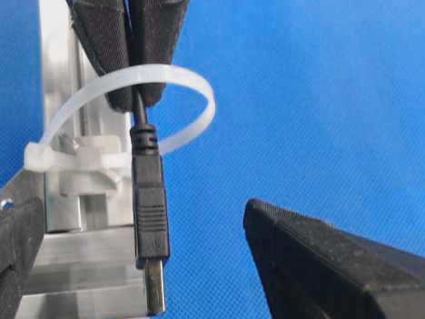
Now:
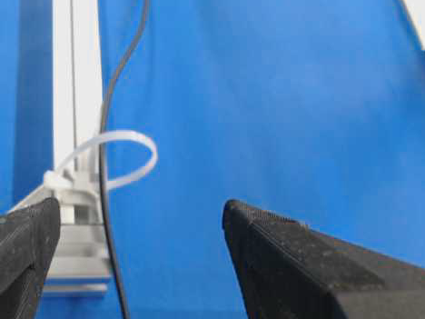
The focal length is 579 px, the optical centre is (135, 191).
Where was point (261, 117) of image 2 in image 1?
[376, 11]
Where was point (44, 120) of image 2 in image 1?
[35, 50]
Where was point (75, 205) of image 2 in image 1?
[82, 195]
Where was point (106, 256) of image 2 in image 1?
[142, 280]
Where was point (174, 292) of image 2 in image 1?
[259, 316]
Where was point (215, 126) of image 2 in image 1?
[304, 33]
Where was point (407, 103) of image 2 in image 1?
out of view
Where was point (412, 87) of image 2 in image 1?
out of view
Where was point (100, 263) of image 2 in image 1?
[131, 293]
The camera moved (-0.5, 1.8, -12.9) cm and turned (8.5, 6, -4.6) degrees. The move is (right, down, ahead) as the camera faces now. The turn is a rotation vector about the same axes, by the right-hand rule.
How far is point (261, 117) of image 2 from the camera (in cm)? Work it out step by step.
Same point in image 1: (376, 11)
Lens distortion: small
With the camera's turn undone = (376, 11) rotated by (-8.5, -6, 4.6) degrees = (311, 122)
Disparity in x = 311 - 261 = 50 px
Pixels from centre = 311 - 135 = 176 px
Depth = (focal length × move right - pixels from centre × move ahead) / disparity = (579 × (-0.5) - 176 × (-12.9)) / 50 = (-289.5 - (-2270.4)) / 50 = 1980.9 / 50 = 39.6 cm
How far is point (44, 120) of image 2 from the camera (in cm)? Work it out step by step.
Same point in image 1: (35, 50)
Lens distortion: small
With the camera's turn undone = (35, 50) rotated by (-8.5, -6, 4.6) degrees = (-17, 126)
Disparity in x = -17 - 44 = -61 px
Pixels from centre = -17 - 135 = -152 px
Depth = (focal length × move right - pixels from centre × move ahead) / disparity = (579 × (-0.5) - (-152) × (-12.9)) / (-61) = (-289.5 - 1960.8) / (-61) = -2250.3 / (-61) = 36.9 cm
